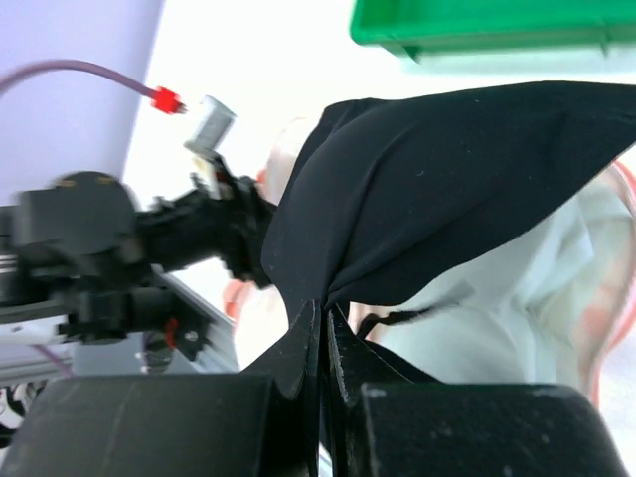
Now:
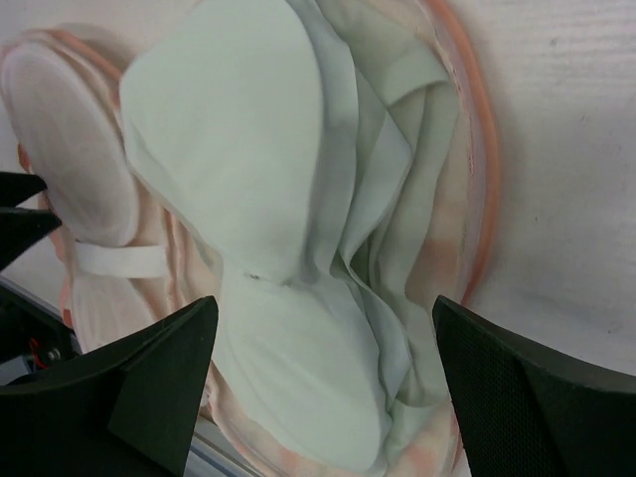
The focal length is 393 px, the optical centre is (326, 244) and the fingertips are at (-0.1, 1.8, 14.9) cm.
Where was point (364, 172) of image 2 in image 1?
[561, 254]
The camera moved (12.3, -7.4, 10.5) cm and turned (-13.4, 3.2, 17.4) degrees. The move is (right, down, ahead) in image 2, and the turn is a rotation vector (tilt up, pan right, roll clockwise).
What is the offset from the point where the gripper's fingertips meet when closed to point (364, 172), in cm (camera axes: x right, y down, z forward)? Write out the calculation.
In image 1: (561, 254)
Lens distortion: small
Without the rotation = (561, 254) rotated by (13.4, -3.2, -17.4) degrees = (520, 94)
Shift in x = 520 - 364 = 156 px
Pixels from centre = 520 - 326 = 194 px
Depth = (focal length · move right - pixels from centre · move ahead) / shift = (393 · 12.3 - 194 · 10.5) / 156 = (4833.9 - 2037) / 156 = 2796.9 / 156 = 17.9 cm
Right of the camera = (x - centre x) · depth / focal length = (364 - 326) · 17.9 / 393 = 1.7 cm
Down from the camera = (y - centre y) · depth / focal length = (172 - 244) · 17.9 / 393 = -3.3 cm
Offset = (right, down, depth) - fingertips = (1.7, -3.3, 17.9) - (-0.1, 1.8, 14.9) = (1.8, -5.1, 3.0) cm
Would the fingertips close on that exact spot? no
